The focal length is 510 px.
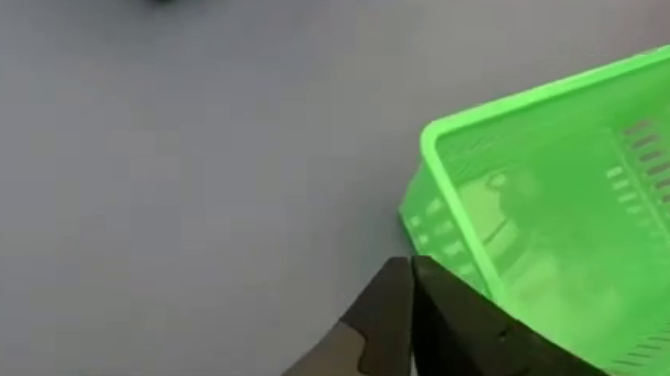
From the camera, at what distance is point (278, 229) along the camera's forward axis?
18.9cm

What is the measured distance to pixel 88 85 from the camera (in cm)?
18.7

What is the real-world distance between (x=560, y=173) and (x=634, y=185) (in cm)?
4.4

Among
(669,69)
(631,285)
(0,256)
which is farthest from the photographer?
(631,285)

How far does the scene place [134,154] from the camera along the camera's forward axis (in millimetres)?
184

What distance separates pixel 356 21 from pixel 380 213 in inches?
3.52

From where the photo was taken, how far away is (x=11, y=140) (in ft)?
0.572

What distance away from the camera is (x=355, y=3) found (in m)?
0.230

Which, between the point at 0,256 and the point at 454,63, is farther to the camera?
the point at 454,63

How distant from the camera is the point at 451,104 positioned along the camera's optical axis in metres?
0.227

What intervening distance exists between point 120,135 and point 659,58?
20.1cm

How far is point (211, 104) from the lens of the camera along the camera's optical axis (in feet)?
0.648

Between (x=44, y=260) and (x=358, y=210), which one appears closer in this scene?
(x=44, y=260)

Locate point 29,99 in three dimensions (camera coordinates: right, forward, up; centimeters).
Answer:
(-10.6, 18.0, 3.1)

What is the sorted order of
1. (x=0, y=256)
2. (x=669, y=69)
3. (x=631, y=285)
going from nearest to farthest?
(x=0, y=256) < (x=669, y=69) < (x=631, y=285)

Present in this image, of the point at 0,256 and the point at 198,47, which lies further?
the point at 198,47

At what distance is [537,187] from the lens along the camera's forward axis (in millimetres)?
225

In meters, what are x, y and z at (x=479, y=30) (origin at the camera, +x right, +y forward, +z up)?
(0.071, 0.245, 0.077)

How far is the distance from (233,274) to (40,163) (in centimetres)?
7.5

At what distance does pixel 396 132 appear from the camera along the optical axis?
8.47 inches

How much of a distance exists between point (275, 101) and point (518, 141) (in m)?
0.098

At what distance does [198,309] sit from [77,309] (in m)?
0.037

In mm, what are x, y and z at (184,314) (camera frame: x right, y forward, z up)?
(-50, 172, -42)
